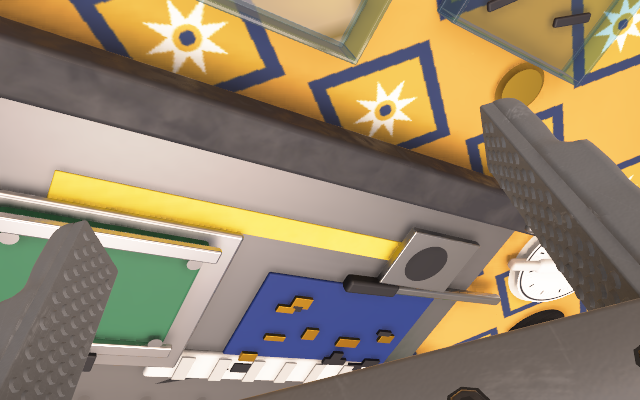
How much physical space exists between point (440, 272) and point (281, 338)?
25.4 cm

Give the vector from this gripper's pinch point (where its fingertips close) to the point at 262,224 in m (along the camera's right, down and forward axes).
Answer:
(-0.061, 0.032, 0.514)

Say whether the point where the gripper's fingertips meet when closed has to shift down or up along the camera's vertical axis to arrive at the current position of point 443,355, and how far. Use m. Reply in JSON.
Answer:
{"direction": "down", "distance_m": 0.021}

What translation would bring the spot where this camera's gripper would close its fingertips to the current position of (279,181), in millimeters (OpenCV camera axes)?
(-38, -20, 486)

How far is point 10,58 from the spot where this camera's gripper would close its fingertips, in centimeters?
37.8

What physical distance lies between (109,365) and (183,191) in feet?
0.988

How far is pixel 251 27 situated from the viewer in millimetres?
536

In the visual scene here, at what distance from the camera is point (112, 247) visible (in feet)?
1.898

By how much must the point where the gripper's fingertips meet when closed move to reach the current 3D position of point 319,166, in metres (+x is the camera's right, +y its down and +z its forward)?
(0.009, -0.034, 0.441)

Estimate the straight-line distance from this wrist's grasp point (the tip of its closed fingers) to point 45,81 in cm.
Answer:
37.8

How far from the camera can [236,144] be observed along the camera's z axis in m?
0.545

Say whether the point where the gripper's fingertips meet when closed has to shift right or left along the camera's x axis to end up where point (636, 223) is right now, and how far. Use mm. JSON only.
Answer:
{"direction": "right", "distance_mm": 62}

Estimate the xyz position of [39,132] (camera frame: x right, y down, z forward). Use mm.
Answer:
(-263, -63, 515)

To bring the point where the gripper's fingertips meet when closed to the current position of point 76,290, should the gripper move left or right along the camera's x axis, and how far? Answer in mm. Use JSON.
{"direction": "left", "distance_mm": 52}

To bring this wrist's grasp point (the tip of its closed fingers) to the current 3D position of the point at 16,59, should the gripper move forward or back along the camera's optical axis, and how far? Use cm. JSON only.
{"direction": "forward", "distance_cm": 27.8}

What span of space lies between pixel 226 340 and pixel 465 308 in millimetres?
431

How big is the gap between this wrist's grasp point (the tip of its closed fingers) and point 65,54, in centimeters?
37.2

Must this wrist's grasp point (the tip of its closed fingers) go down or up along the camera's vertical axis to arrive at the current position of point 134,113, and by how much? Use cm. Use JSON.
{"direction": "up", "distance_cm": 7.5}

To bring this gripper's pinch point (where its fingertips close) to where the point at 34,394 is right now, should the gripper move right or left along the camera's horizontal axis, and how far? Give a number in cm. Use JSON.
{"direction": "left", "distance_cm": 5.0}

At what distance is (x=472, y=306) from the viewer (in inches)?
38.33
